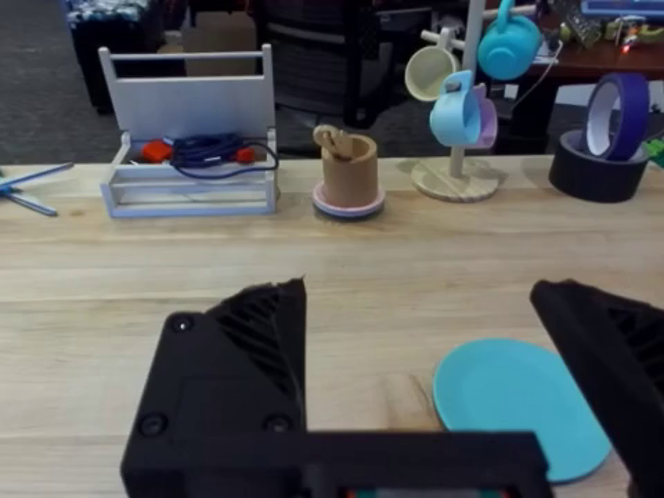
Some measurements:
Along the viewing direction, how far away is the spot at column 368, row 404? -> About 353 mm
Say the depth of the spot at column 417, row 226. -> About 538 mm
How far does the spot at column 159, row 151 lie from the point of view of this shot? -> About 589 mm
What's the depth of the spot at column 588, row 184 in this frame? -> About 575 mm
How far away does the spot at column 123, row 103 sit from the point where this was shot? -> About 576 mm
